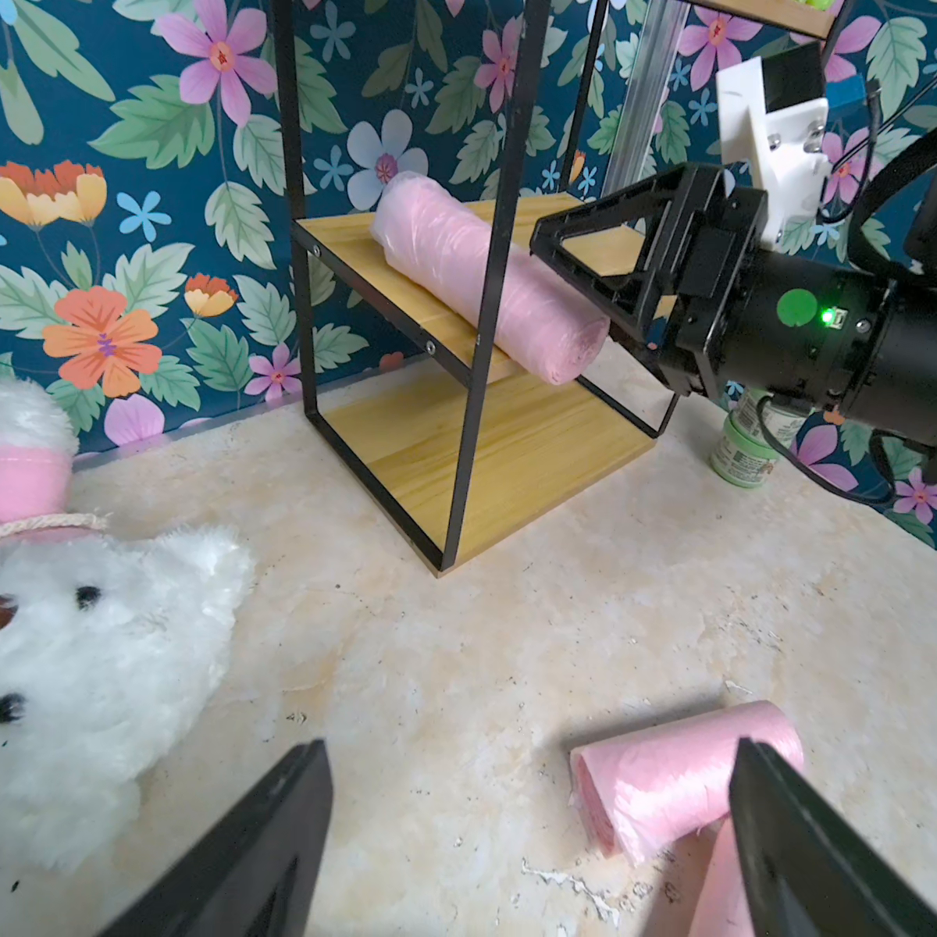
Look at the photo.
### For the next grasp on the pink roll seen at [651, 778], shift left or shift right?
Right!

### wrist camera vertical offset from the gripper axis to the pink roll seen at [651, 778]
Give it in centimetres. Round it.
The pink roll seen at [651, 778] is 18cm down.

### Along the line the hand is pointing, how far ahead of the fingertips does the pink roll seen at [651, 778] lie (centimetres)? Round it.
Approx. 12cm.

